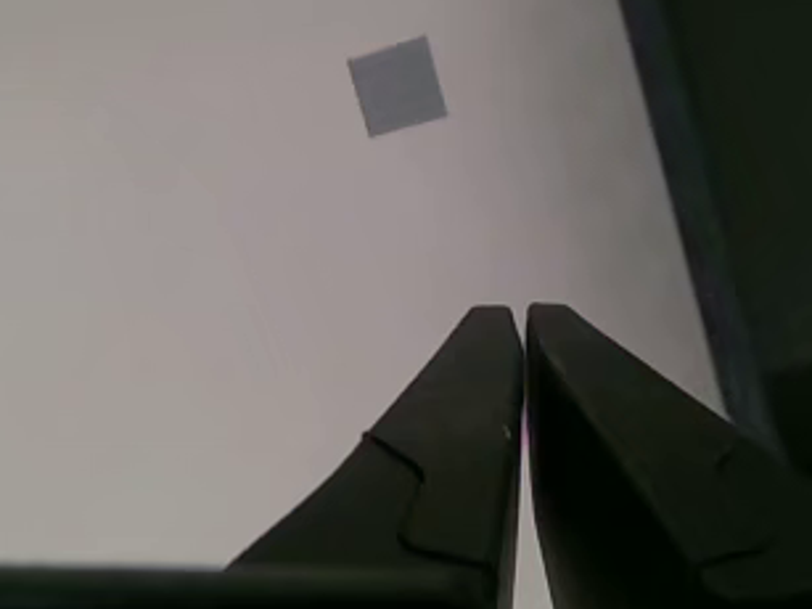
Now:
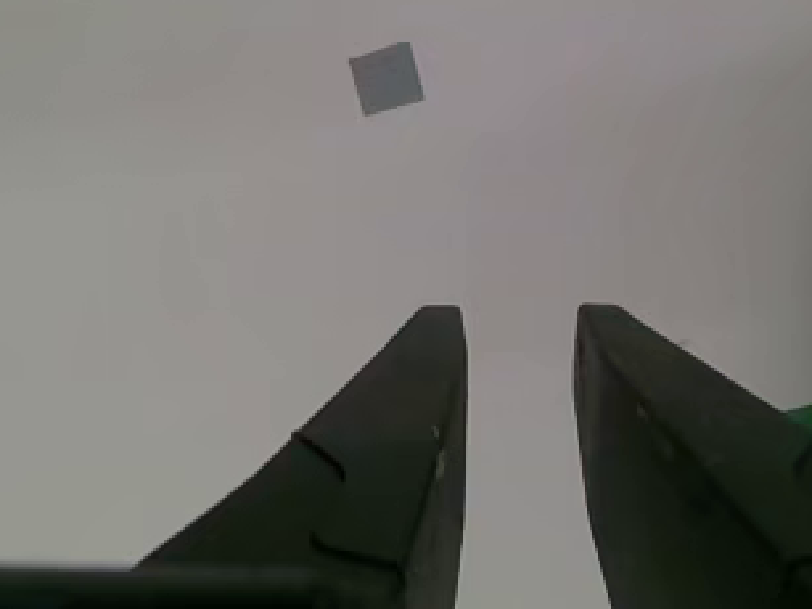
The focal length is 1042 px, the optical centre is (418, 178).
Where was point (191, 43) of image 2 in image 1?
[139, 37]
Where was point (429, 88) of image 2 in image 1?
[451, 101]
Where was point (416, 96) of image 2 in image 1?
[436, 111]
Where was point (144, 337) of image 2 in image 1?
[91, 430]
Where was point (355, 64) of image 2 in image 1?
[356, 68]
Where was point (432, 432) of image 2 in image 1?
on the gripper
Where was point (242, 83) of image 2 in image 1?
[208, 92]
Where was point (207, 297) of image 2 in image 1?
[173, 378]
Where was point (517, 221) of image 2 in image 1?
[571, 277]
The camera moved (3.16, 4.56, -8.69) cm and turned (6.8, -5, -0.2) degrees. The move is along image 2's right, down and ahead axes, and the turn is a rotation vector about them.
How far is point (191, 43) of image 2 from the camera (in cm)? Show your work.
Same point in image 1: (139, 37)
Lens distortion: small
Corrected for the turn = (139, 37) rotated by (-6.8, 5, 0.2) degrees = (237, 162)
Disparity in y = 162 - 43 = 119 px
Pixels from centre = 162 - 178 = -16 px
Depth = (focal length · move down - pixels from centre · move ahead) / disparity = (1042 · 4.56 - (-16) · (-8.69)) / 119 = (4751.52 - 139.04) / 119 = 4612.48 / 119 = 38.8 cm
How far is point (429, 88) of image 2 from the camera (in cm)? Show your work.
Same point in image 1: (451, 101)
Lens distortion: small
Corrected for the turn = (451, 101) rotated by (-6.8, 5, 0.2) degrees = (543, 225)
Disparity in y = 225 - 88 = 137 px
Pixels from centre = 225 - 178 = 47 px
Depth = (focal length · move down - pixels from centre · move ahead) / disparity = (1042 · 4.56 - 47 · (-8.69)) / 137 = (4751.52 - (-408.43)) / 137 = 5159.95 / 137 = 37.7 cm
